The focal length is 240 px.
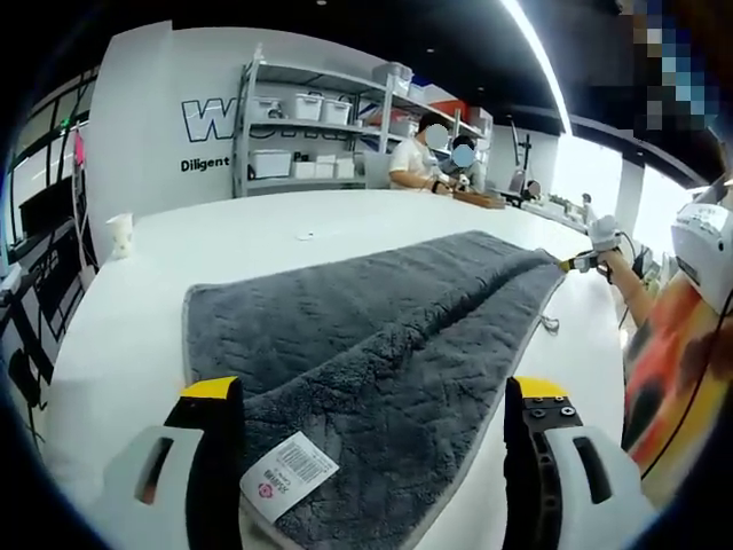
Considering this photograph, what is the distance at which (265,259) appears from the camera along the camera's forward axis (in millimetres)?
364

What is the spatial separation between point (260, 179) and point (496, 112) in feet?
18.07

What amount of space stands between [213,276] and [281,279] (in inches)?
4.33

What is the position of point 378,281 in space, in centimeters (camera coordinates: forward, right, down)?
(32.6, 1.0, 0.9)

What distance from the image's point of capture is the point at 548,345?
0.741ft

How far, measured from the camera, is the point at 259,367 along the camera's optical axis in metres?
0.17

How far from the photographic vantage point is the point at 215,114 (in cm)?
166.6

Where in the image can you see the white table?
(136,309)

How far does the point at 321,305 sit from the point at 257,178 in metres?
2.23

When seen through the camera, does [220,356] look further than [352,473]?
Yes

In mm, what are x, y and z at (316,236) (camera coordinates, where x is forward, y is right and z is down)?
(484, -110, -77)

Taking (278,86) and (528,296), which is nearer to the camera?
(528,296)

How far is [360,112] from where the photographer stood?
8.972 ft

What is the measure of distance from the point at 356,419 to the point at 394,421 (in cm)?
2.6

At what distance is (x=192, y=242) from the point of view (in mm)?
414

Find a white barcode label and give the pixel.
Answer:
[285, 474]

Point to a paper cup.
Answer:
[120,235]

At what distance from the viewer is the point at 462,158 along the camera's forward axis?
1962 millimetres

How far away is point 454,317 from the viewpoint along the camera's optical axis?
0.26m

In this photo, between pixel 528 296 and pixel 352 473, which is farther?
pixel 528 296

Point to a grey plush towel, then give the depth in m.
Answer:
(377, 332), 0.227 m
